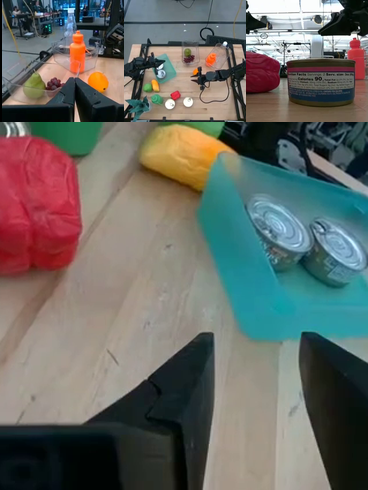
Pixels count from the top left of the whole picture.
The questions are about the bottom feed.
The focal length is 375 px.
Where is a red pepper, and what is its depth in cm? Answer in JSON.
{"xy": [25, 205], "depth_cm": 22.0}
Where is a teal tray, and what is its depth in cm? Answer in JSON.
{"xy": [252, 300], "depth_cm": 31.0}
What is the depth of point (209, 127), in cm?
42.3
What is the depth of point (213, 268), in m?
0.360
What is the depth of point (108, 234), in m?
0.319
